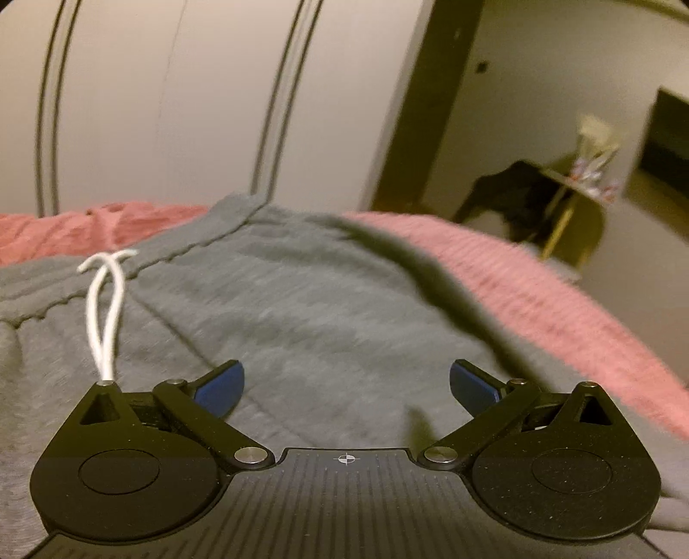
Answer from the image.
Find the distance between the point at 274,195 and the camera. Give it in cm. I'd say 108.2 cm.
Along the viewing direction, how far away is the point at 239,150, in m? Looks like 0.920 m.
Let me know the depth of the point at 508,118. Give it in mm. That's 1702 mm.
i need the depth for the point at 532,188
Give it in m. Around 1.525 m.
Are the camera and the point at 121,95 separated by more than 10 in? yes
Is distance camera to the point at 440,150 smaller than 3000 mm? yes
